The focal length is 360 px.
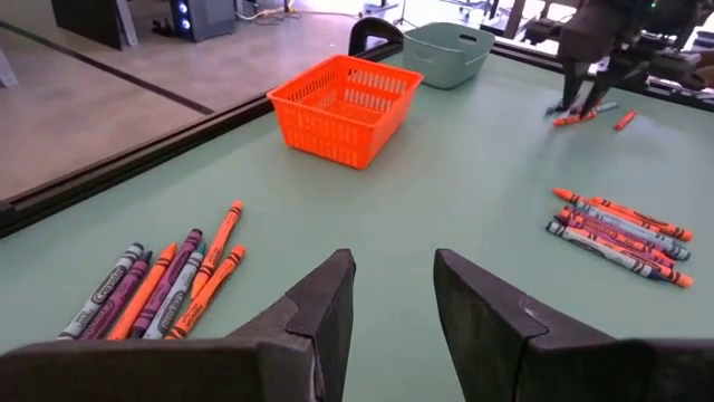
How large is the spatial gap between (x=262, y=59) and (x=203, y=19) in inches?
26.77

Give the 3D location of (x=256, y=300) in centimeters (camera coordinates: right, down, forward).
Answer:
(-6.8, 6.3, 23.5)

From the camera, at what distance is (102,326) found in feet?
0.681

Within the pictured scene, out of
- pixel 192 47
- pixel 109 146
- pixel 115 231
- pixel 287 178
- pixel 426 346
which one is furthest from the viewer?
pixel 192 47

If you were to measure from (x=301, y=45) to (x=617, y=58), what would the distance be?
3118 mm

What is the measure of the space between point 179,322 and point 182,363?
0.677 ft

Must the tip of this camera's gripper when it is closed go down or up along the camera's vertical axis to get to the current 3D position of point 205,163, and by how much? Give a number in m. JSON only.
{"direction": "up", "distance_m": 0.059}

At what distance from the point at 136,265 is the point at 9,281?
0.242 feet

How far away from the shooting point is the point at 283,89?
361 millimetres

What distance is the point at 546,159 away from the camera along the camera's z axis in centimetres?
42.0

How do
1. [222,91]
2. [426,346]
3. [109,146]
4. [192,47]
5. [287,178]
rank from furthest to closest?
[192,47], [222,91], [109,146], [287,178], [426,346]

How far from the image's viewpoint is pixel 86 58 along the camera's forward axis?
2.554 metres

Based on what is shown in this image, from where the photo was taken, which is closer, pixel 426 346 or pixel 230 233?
pixel 426 346

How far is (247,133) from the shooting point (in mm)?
399

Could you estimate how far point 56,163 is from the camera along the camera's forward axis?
160.7 cm

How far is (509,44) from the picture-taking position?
2.414ft

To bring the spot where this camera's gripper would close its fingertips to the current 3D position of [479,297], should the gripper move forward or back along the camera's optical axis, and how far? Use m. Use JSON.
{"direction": "back", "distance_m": 0.035}

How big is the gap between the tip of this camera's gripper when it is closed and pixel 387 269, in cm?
16.1

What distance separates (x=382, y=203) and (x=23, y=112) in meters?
2.465

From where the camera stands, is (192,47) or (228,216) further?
(192,47)

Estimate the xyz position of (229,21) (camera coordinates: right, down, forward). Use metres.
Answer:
(-1.167, -1.628, 3.195)

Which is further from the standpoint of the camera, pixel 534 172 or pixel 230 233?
pixel 534 172

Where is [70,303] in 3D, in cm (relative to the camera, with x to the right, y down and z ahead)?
(-17.8, 6.1, 22.0)

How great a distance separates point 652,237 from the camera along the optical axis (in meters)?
0.315

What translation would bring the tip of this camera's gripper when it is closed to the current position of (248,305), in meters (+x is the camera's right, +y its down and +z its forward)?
(-0.082, 0.046, 0.122)

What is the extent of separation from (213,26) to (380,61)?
3.058m

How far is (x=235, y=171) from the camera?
0.344 metres
